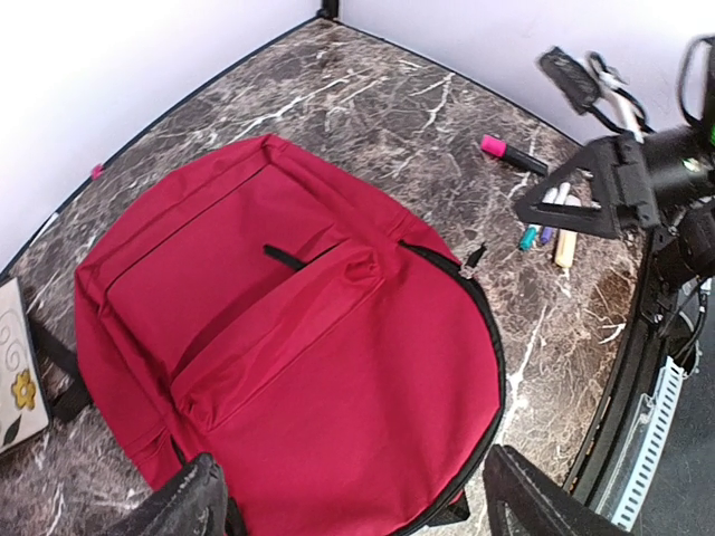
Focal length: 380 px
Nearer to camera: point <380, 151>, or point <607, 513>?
point <607, 513>
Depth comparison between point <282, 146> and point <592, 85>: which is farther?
point <282, 146>
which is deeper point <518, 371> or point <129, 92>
point <129, 92>
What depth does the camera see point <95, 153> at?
approximately 0.464 metres
